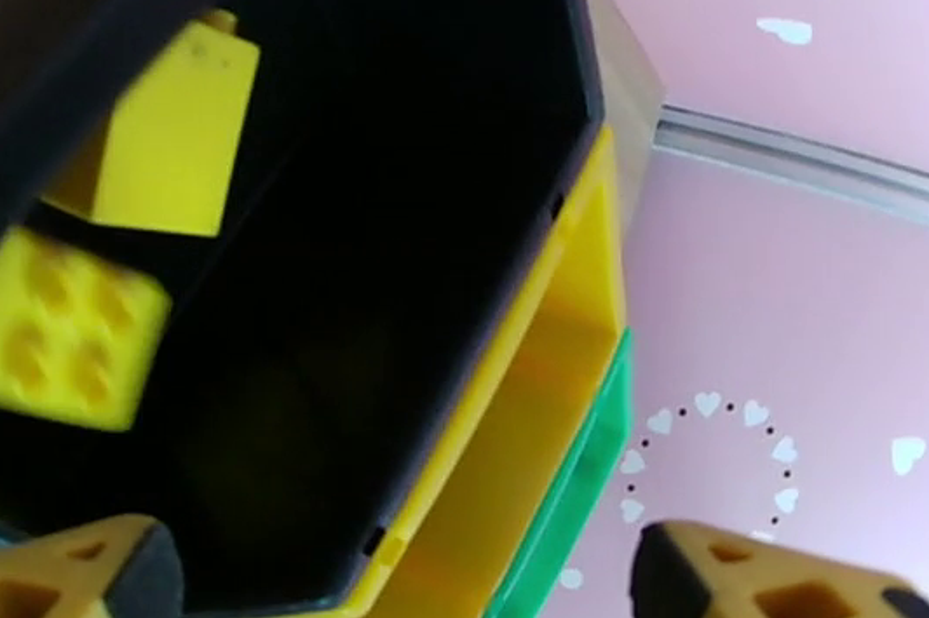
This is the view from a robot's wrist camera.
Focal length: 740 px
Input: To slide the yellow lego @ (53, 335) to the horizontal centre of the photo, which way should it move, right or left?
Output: Right
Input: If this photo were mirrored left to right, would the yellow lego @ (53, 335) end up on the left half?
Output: No
